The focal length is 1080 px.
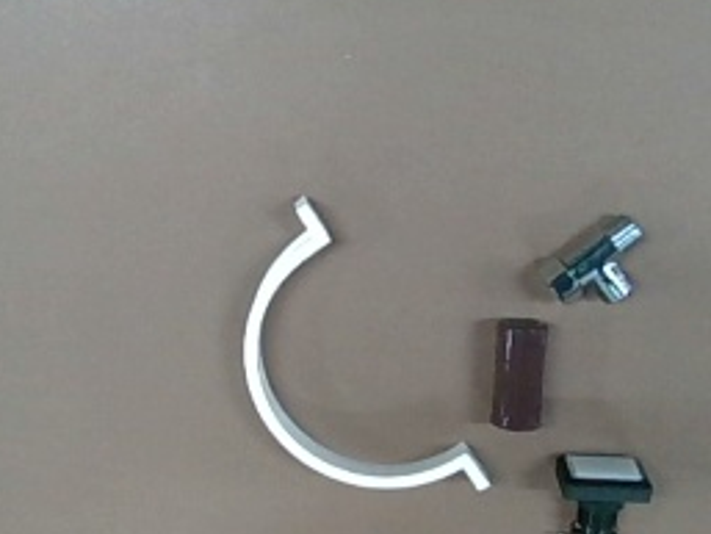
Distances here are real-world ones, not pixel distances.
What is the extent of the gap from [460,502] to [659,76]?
0.275m

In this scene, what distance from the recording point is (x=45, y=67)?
612mm

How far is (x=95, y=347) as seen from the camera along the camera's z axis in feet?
2.102

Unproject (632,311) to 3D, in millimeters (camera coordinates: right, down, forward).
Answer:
(161, 27, 635)

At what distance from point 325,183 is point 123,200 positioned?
119 mm

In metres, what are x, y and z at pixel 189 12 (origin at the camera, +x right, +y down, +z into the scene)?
(-0.094, -0.143, 0.607)

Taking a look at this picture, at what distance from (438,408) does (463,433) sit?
2.2 centimetres

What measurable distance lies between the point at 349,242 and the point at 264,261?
5.2 cm

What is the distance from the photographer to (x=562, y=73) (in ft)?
2.008

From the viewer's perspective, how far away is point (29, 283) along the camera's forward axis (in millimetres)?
634

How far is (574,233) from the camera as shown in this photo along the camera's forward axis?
24.71 inches

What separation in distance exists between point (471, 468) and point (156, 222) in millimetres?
235

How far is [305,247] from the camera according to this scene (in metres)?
0.614

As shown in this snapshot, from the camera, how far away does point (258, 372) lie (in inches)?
24.63

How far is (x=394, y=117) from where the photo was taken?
2.023 ft

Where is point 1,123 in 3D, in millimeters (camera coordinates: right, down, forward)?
(-206, -83, 618)

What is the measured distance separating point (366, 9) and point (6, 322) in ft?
0.922

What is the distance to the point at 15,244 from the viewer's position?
63.0cm
